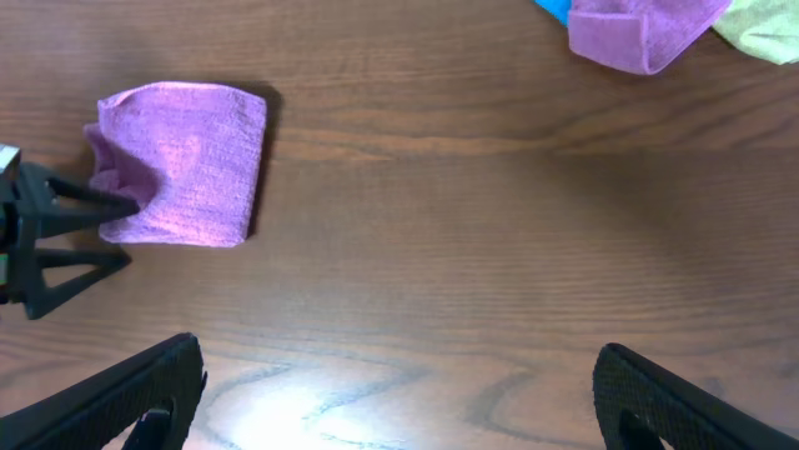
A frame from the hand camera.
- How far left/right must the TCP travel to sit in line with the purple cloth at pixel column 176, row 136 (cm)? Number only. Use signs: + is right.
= -19.9
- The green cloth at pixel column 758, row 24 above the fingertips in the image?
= yes
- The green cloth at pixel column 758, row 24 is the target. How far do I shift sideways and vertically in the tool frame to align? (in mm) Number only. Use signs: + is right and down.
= [289, -82]
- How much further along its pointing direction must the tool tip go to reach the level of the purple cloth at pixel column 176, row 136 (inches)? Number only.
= 11.3
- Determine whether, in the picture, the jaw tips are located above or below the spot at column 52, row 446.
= above
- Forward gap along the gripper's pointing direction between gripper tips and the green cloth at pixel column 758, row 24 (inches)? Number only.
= 11.5
